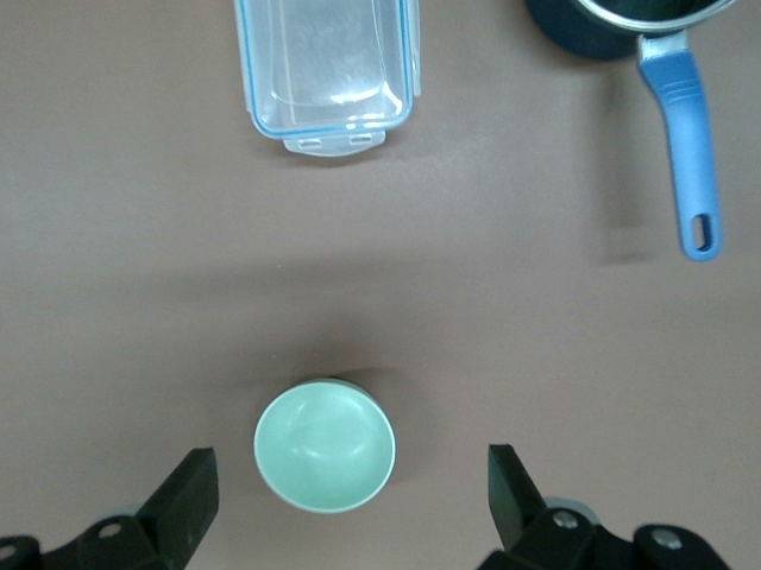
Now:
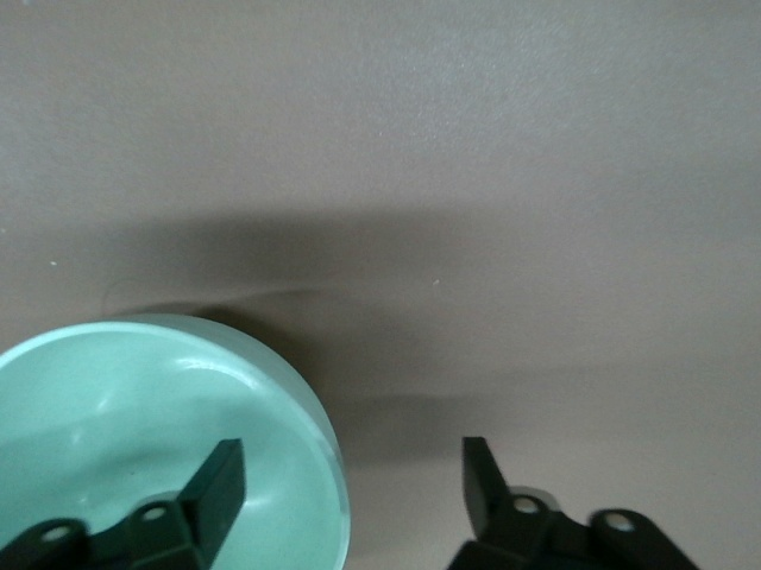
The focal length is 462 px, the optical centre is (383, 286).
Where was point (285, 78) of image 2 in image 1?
[371, 289]
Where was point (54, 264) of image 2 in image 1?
[276, 354]
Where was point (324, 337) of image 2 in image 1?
[382, 384]
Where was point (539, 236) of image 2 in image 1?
[466, 345]
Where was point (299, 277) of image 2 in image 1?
[373, 360]
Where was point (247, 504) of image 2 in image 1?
[349, 454]
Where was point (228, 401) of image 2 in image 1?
[343, 410]
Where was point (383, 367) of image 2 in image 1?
[406, 396]
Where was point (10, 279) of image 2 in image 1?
[257, 360]
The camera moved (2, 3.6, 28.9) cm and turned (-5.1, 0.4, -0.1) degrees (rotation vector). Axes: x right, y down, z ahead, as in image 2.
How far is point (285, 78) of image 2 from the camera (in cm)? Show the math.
Match in image 1: (371, 289)
Lens distortion: small
Without the rotation = (371, 289) rotated by (5.1, -0.4, 0.1) degrees = (368, 248)
Shift in y = 248 - 78 = 170 px
Pixels from centre = 248 - 286 = -38 px
Depth = (focal length * move down - pixels from centre * move ahead) / shift = (462 * 3.6 - (-38) * 28.9) / 170 = (1663.2 - (-1098.2)) / 170 = 2761.4 / 170 = 16.2 cm
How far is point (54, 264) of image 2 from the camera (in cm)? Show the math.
Match in image 1: (276, 354)
Lens distortion: small
Without the rotation = (276, 354) rotated by (5.1, -0.4, 0.1) degrees = (273, 312)
Shift in x = 273 - 54 = 219 px
Pixels from centre = 273 - 383 = -110 px
Depth = (focal length * move right - pixels from centre * move ahead) / shift = (462 * 2 - (-110) * 28.9) / 219 = (924 - (-3179)) / 219 = 4103 / 219 = 18.7 cm
